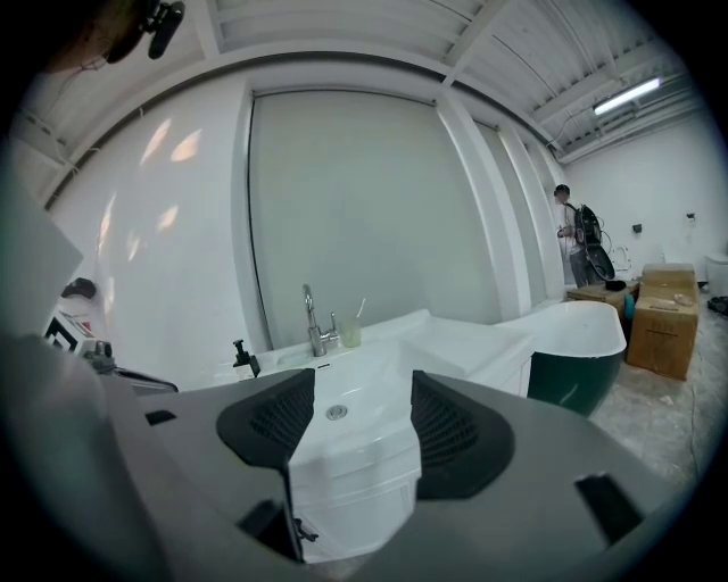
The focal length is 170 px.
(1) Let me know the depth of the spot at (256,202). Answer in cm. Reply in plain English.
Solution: From the viewpoint of this photo, the spot at (256,202) is 75.8 cm away.
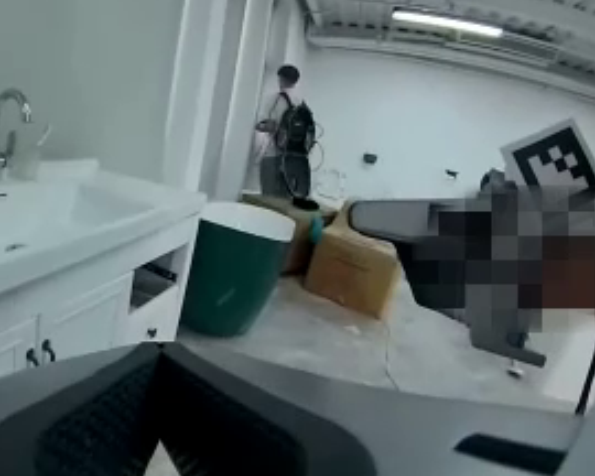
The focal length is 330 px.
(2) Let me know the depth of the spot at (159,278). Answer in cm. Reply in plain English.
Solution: From the viewpoint of this photo, the spot at (159,278) is 105.6 cm away.
